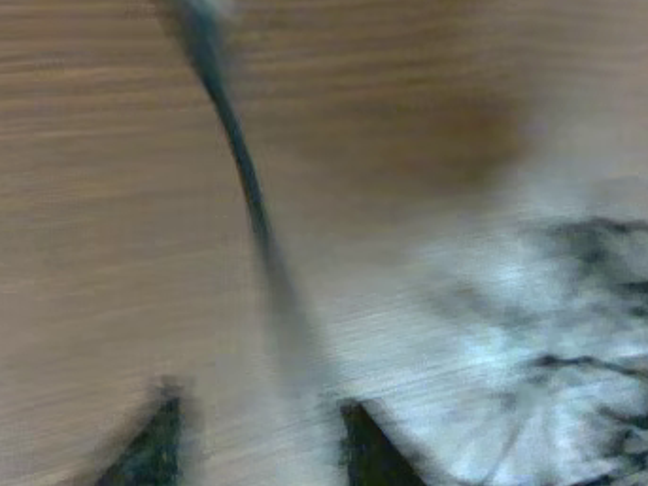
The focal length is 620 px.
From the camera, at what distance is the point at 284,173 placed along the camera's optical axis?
0.803ft

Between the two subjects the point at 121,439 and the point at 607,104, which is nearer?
the point at 121,439

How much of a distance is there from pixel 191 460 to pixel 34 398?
7.4 cm

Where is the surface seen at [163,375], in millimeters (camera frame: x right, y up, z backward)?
(-67, -55, -254)

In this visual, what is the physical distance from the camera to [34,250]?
22.0 centimetres

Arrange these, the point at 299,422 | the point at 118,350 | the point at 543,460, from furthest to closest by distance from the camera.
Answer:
the point at 543,460 > the point at 299,422 > the point at 118,350

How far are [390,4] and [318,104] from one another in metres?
0.048

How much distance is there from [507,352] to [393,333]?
0.217ft

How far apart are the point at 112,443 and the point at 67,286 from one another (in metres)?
0.073

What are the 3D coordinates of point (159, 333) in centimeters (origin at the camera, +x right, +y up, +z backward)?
(-6.7, -3.7, -24.7)

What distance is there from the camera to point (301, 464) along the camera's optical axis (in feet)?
0.961

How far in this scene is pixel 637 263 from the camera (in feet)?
1.077

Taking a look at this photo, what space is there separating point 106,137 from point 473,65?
152 mm

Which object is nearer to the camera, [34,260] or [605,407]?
[34,260]

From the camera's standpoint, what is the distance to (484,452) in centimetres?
33.2

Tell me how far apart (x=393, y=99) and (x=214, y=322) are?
0.118 meters

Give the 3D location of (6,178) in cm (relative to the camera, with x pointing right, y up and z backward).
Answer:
(-11.3, 2.3, -20.8)

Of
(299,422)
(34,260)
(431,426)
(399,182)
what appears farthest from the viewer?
(431,426)

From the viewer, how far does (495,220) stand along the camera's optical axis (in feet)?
0.947

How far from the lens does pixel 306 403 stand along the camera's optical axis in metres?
0.283

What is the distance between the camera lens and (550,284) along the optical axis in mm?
312

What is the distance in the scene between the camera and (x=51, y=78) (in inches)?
8.01

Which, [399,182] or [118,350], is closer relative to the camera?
[118,350]
